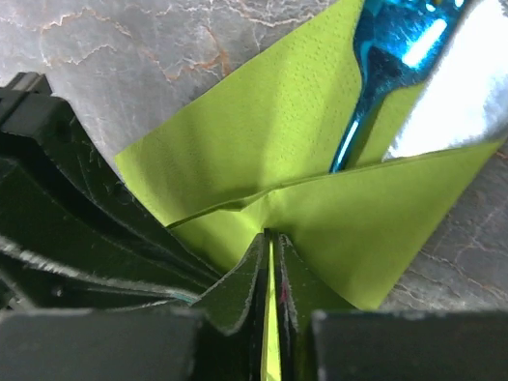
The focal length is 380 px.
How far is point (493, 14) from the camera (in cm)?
8.0
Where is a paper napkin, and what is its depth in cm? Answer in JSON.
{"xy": [289, 122], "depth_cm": 12.7}
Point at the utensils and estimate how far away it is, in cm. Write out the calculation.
Location: (387, 59)
Endpoints: (354, 33), (429, 75)
Size in pixels = √((429 - 354)² + (75 - 33)²) = 86 px
Physical size ≈ 2.3 cm
Depth = focal length × physical size / size in pixels = 380 × 2.3 / 86 = 10.2 cm
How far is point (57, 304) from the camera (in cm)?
14.5
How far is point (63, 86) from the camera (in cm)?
23.9
